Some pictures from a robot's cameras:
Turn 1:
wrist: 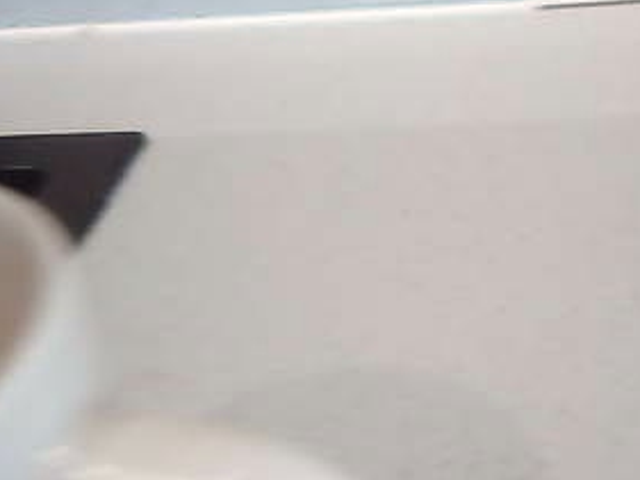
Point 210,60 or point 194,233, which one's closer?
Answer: Point 194,233.
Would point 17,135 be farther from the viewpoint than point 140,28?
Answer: no
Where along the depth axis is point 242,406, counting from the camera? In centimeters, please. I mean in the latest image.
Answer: 23.7 cm from the camera.
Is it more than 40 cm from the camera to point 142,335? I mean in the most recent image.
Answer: no
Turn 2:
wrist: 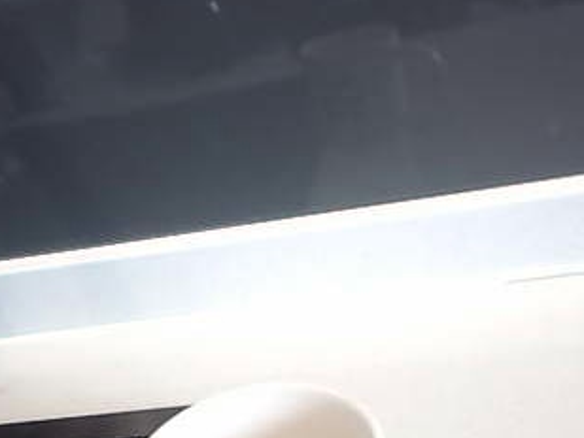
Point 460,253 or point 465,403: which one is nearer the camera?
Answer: Point 465,403, it seems.
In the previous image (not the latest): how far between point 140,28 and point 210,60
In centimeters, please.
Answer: Approximately 5.4 cm.
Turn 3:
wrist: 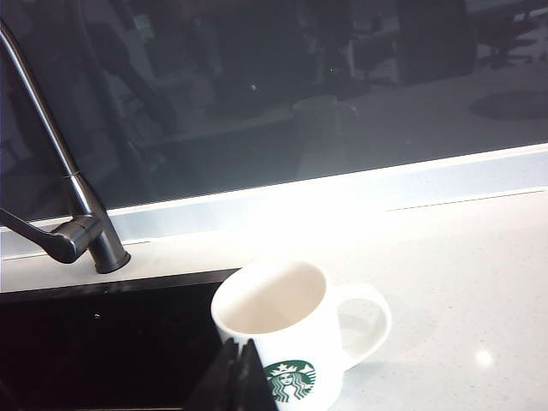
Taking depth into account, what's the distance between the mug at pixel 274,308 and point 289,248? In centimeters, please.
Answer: Roughly 18.4 cm.
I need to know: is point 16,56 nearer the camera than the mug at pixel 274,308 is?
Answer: no
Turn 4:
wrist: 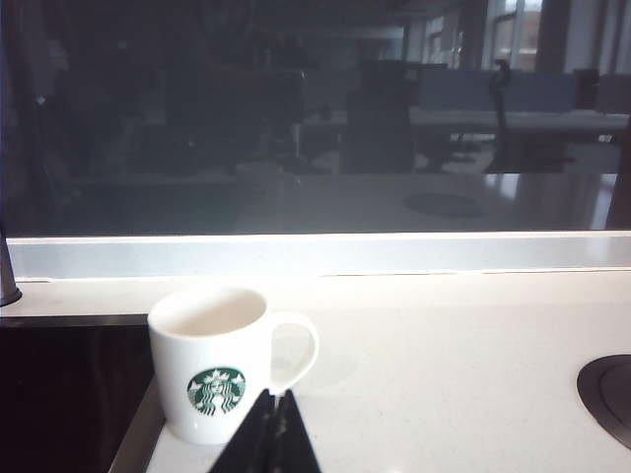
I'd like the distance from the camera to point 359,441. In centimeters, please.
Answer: It's roughly 32.3 cm from the lens.
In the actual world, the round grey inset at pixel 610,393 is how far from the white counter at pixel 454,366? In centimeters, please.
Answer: It comes to 12.2 cm.
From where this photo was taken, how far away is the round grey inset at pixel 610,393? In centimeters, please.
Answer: Somewhere near 36.1 cm.
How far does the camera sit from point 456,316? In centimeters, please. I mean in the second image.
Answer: I'd estimate 50.1 cm.
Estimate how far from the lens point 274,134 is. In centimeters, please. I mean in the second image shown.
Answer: Roughly 51.8 cm.
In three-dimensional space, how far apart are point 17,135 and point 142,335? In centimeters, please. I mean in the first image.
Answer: That's roughly 14.4 cm.
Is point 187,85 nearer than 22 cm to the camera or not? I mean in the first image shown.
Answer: no
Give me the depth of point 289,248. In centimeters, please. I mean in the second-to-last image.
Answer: Around 48.9 cm.
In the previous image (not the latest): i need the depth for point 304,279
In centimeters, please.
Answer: The depth is 29.5 cm.
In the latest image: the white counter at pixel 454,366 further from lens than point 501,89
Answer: no
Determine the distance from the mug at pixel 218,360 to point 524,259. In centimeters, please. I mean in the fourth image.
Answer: Straight line: 47.6 cm.
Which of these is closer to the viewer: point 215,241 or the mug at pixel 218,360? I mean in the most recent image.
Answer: The nearer one is the mug at pixel 218,360.
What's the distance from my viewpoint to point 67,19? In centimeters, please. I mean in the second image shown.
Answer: The camera is 50.4 cm from point 67,19.
